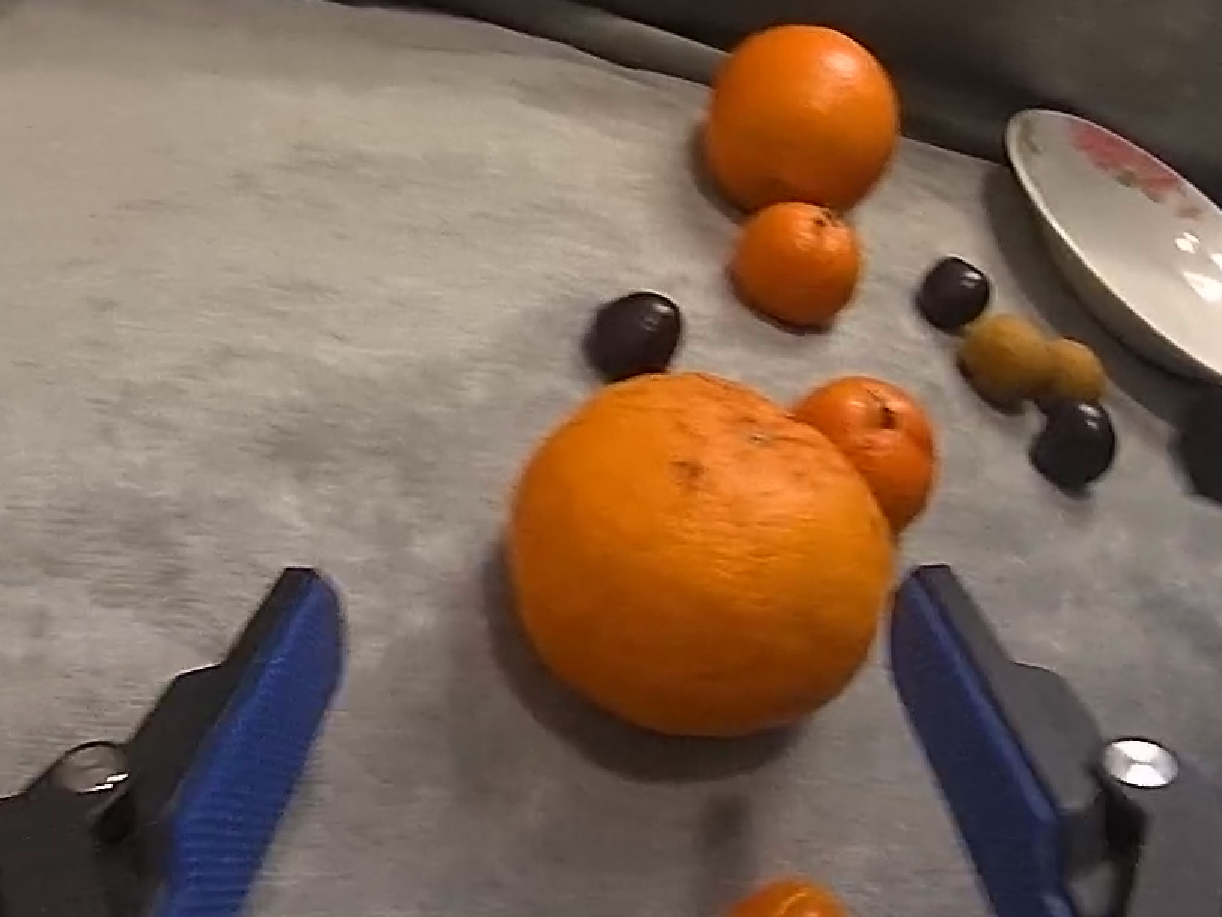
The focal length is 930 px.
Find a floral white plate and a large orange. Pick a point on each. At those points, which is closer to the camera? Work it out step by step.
Floral white plate: pixel (1142, 243), depth: about 38.8 cm
Large orange: pixel (699, 556), depth: about 13.7 cm
Comparison: 13.7 < 38.8
Closer: large orange
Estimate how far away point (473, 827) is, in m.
0.139
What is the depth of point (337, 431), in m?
0.190
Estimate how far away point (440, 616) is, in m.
0.168
